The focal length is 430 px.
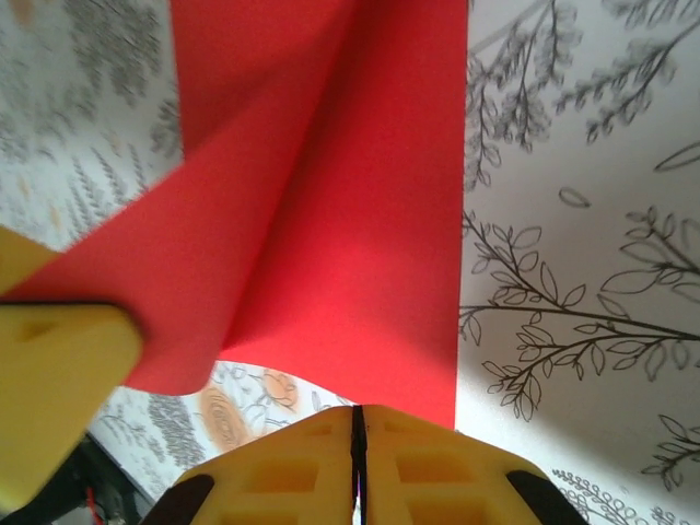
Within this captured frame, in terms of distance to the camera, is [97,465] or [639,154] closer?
[639,154]

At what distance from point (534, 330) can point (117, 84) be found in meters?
0.188

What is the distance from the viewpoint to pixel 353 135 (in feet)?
0.341

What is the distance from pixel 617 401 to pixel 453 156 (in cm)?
5.9

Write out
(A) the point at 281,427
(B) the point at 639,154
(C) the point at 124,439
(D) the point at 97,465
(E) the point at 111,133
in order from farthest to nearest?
(D) the point at 97,465 → (C) the point at 124,439 → (E) the point at 111,133 → (A) the point at 281,427 → (B) the point at 639,154

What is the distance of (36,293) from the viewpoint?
8.0 cm

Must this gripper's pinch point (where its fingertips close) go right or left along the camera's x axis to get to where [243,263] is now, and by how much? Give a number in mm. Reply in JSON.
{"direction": "left", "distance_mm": 30}

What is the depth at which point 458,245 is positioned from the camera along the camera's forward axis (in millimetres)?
96

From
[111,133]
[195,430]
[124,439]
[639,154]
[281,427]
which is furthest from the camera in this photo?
[124,439]

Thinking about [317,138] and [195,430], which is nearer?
[317,138]

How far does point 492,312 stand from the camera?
0.311 ft

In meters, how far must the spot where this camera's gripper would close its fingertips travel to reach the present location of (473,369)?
0.030

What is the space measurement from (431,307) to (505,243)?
25 millimetres

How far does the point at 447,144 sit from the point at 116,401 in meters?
0.301

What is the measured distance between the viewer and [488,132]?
3.37 inches

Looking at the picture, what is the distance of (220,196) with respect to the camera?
94mm

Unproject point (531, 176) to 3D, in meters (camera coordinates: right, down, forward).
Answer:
(0.034, -0.017, 0.082)

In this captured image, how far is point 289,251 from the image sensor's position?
0.413 feet

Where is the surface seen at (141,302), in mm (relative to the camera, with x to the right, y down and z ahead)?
(-46, 9, 92)

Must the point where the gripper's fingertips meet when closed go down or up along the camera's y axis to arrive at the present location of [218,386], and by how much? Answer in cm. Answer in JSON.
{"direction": "down", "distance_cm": 2.0}

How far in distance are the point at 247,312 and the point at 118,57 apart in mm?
122

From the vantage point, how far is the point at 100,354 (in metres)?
0.084

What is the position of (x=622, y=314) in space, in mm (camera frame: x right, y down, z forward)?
(50, 10, 78)

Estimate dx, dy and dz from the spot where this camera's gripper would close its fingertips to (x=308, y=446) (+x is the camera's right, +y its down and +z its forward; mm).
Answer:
(-9, -5, -22)

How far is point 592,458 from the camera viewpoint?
0.088 m

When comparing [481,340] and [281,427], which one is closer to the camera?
[481,340]
